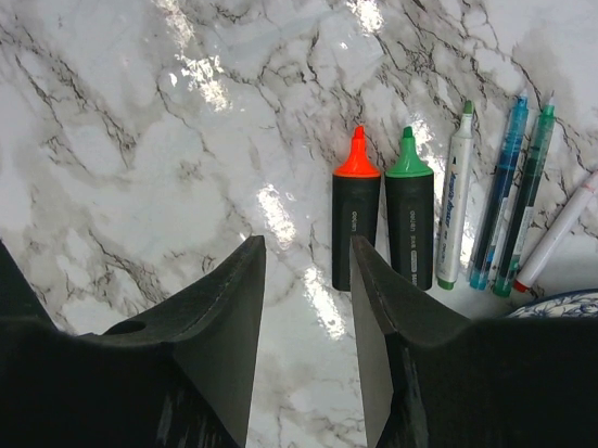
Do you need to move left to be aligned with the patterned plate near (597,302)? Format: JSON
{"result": false}
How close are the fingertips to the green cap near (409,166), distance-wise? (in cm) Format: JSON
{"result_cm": 10.7}
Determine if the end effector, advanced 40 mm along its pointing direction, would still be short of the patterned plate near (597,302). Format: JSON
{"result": false}
